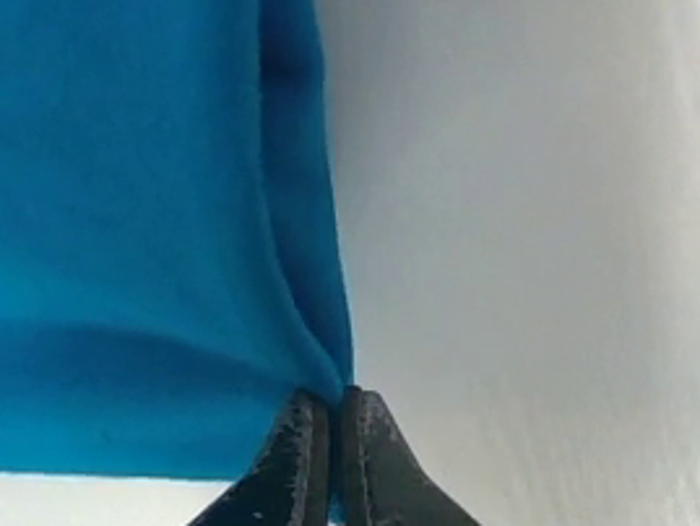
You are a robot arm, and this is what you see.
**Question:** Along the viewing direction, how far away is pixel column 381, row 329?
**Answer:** 19.3 cm

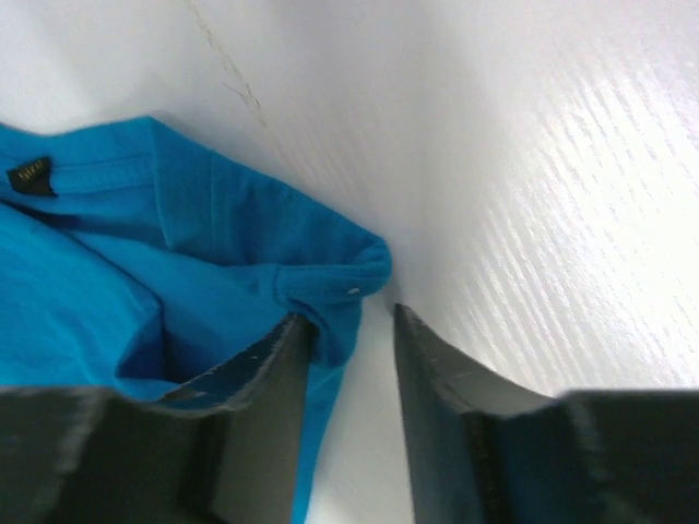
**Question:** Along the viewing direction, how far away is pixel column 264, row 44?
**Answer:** 15.0 cm

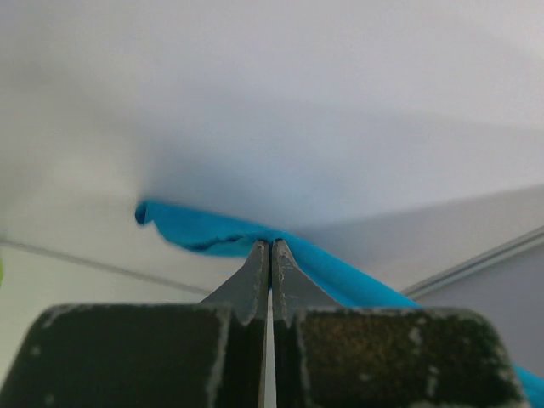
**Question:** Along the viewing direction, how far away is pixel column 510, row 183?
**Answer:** 59.5 cm

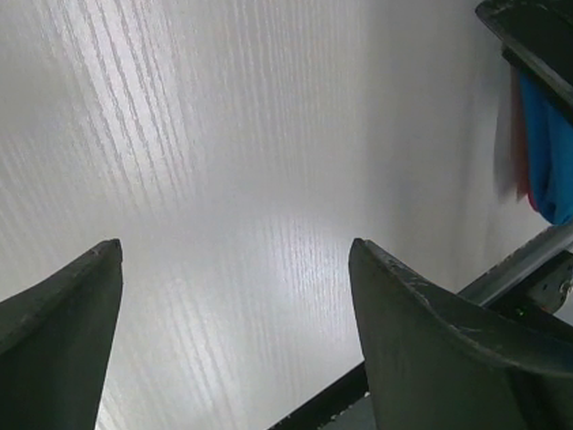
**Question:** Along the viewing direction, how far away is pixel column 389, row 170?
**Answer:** 31.4 cm

